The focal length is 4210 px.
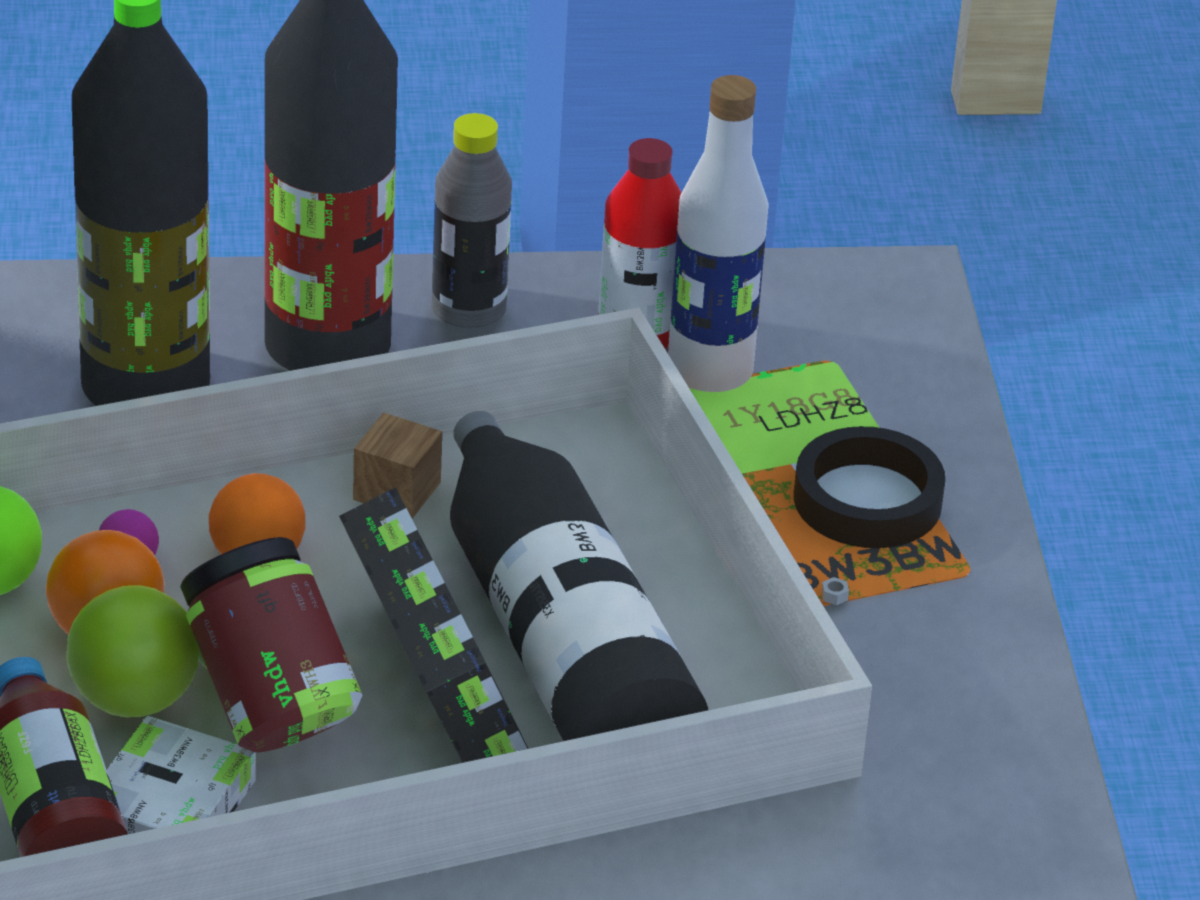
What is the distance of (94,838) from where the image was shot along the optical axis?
8.025 feet

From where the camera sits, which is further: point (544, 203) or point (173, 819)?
point (544, 203)

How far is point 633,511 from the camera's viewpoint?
9.155 feet

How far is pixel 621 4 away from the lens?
3.923 meters

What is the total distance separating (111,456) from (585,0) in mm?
1275

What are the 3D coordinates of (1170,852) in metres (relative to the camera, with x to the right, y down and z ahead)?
(0.512, 0.361, 3.779)

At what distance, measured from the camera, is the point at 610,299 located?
2.913 metres

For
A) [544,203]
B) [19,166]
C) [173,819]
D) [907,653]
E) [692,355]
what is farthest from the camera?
[19,166]

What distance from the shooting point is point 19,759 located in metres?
2.462

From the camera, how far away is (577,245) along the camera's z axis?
409.2 centimetres

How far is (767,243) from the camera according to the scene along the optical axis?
13.491 feet

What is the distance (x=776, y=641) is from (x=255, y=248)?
1.839m

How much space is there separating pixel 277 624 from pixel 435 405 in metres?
0.357

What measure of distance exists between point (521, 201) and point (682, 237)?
1.615 metres

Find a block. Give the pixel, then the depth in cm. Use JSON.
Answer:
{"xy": [398, 461], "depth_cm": 275.0}

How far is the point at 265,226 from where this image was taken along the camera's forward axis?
2.852 metres

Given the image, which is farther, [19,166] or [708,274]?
[19,166]

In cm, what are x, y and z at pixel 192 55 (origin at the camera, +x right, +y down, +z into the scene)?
(-45.5, -44.1, 470.6)
